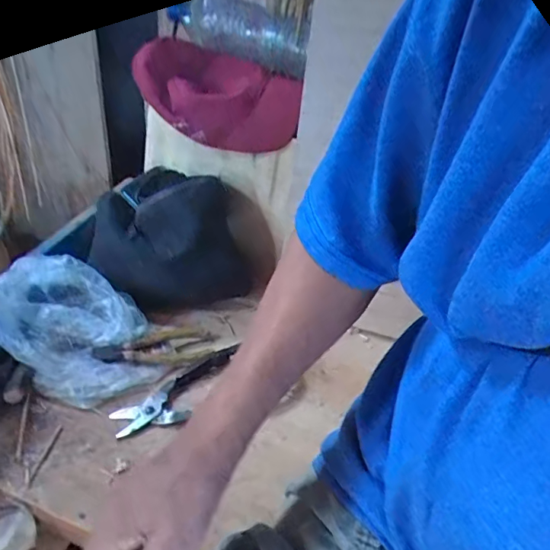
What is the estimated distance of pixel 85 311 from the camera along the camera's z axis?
0.640 metres

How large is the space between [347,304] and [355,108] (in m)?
0.140

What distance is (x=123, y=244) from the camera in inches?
26.79

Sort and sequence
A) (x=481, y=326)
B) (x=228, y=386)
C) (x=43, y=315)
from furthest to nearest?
1. (x=43, y=315)
2. (x=228, y=386)
3. (x=481, y=326)

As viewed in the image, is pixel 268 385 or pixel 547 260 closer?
pixel 547 260

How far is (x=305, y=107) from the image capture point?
620mm

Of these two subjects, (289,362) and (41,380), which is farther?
(41,380)

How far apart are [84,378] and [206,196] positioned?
29.7cm

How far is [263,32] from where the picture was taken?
0.756 meters

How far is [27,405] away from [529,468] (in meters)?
0.537

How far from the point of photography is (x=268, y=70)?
75.5 centimetres

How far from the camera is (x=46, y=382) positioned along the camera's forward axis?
1.935 ft

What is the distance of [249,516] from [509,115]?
426 millimetres

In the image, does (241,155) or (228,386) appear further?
(241,155)

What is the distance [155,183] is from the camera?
2.290 feet

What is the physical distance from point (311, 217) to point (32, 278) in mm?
435

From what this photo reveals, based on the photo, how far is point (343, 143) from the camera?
327 mm

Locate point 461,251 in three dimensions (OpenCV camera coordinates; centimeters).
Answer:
(9.4, -1.2, 24.9)

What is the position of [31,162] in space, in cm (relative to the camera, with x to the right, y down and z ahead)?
(-45.4, -21.0, 92.5)

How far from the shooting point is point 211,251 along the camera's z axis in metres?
0.729

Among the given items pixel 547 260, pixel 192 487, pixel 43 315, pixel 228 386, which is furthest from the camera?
pixel 43 315

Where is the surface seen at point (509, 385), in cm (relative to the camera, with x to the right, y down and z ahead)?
(12.1, 5.7, 25.6)
